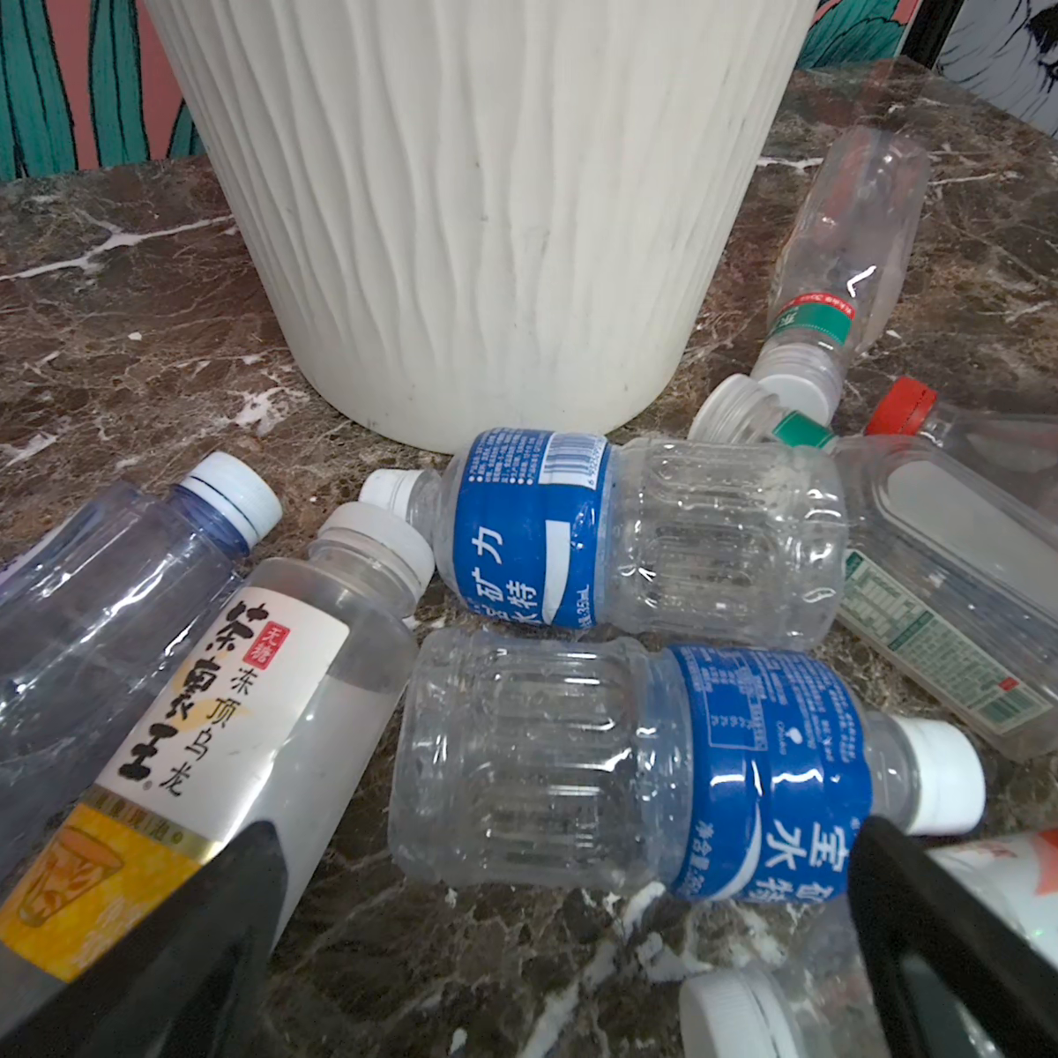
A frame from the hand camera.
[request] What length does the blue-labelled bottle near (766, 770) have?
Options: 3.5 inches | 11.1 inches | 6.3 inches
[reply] 6.3 inches
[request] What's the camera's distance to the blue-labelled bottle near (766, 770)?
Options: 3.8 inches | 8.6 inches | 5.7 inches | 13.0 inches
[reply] 5.7 inches
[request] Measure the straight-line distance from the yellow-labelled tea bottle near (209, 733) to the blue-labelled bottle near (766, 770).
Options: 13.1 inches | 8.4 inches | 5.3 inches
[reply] 5.3 inches
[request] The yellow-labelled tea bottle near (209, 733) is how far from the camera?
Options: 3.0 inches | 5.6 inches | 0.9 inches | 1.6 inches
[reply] 5.6 inches
